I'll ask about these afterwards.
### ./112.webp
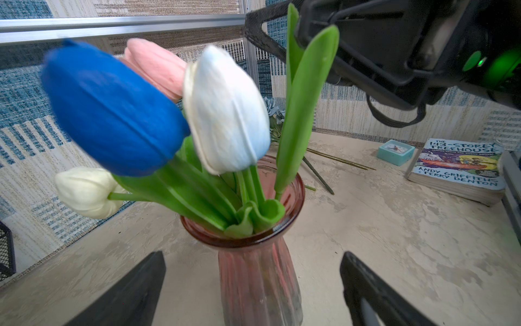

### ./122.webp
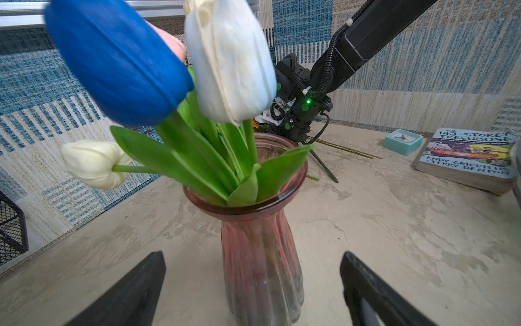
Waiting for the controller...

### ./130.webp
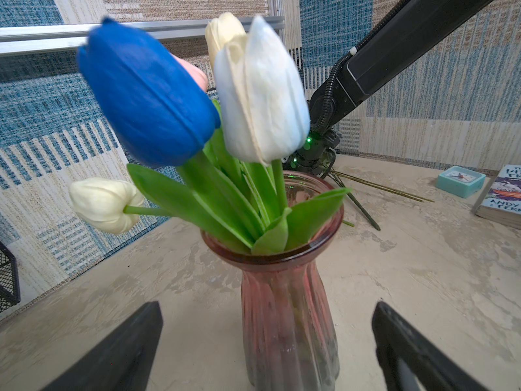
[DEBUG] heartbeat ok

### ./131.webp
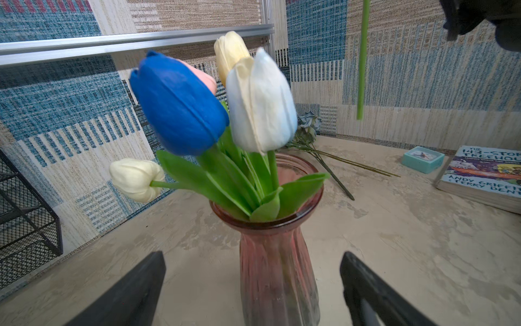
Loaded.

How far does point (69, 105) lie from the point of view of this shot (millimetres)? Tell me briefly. Point (69, 105) lies at roughly 397 mm from the camera.
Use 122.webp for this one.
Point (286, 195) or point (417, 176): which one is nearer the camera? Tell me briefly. The nearer to the camera, of point (286, 195) and point (417, 176), is point (286, 195).
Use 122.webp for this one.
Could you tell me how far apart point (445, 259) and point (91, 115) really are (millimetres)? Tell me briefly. The distance of point (445, 259) from point (91, 115) is about 719 mm.
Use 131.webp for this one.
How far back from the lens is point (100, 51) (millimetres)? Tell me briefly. From where the picture was taken, point (100, 51) is about 372 mm away.
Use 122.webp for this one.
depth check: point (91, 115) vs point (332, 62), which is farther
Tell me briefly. Between point (91, 115) and point (332, 62), the greater distance from the camera belongs to point (91, 115).
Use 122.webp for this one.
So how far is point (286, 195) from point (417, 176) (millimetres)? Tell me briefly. From point (286, 195) to point (417, 176) it is 450 mm.
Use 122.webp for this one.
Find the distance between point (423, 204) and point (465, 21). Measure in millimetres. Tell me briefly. From point (423, 204) to point (465, 21) it is 412 mm.
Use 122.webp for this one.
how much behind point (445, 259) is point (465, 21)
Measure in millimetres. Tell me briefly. Measured from the camera, point (465, 21) sits behind point (445, 259) by 150 mm.
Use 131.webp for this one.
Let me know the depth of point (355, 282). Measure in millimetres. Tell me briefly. Seen from the camera, point (355, 282) lies at a depth of 85 mm.
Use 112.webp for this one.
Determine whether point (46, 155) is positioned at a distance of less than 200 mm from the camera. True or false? False
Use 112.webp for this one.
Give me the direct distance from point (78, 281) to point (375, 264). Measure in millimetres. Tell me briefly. The distance separating point (78, 281) and point (375, 264) is roughly 521 mm.
